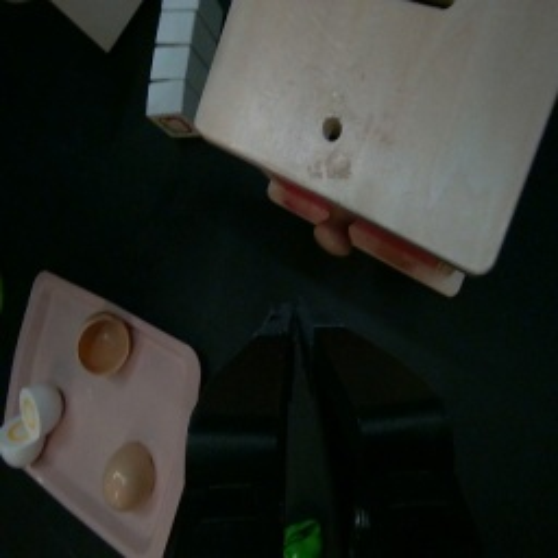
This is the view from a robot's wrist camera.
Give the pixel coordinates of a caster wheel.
The camera can't see the caster wheel from here.
Distance from camera to the knob at (330,232) minus distance to the spot at (245,18): what is it, in centimeters? A rough figure will do. Tell me briefly.
By about 3 cm.
Measure how far the spot at (491,341) and the spot at (454,386) are from each other. Answer in centimeters. A rough figure will do. Answer in a sentence.
It comes to 3 cm.
Give me the range from the camera to the spot at (345,382). Answer in centimeters. A rough figure will do. Answer in a sentence.
That's 8 cm.
